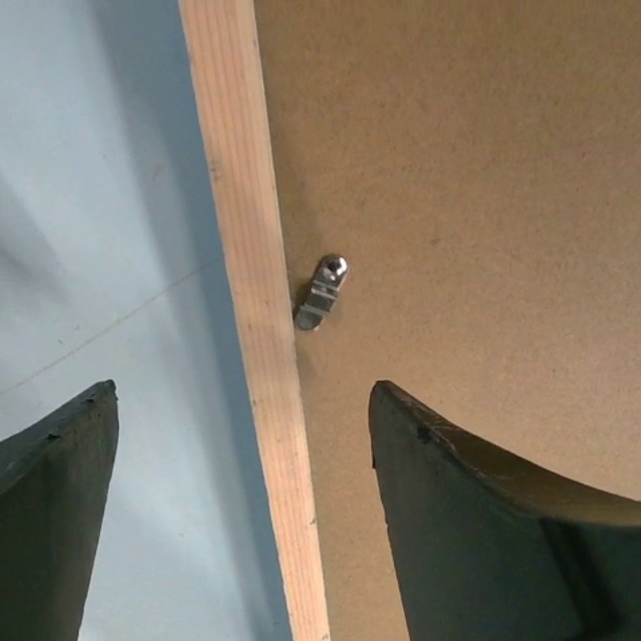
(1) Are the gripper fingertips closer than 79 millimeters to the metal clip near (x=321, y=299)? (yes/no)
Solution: yes
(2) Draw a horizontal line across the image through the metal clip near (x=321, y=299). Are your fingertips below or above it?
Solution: below
